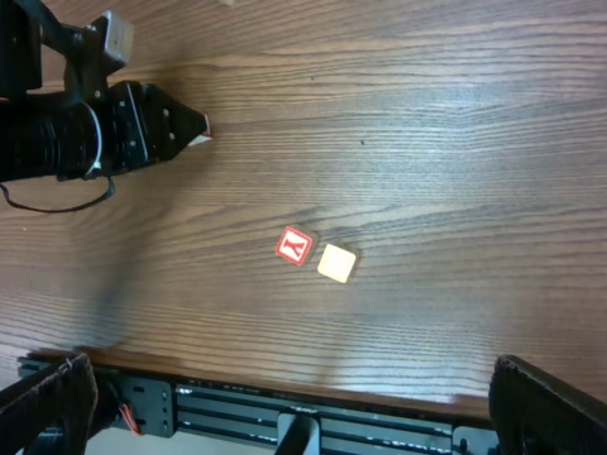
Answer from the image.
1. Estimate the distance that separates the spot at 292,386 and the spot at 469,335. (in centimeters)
That's roughly 19.3 cm.
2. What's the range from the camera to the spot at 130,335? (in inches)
About 20.0 in.
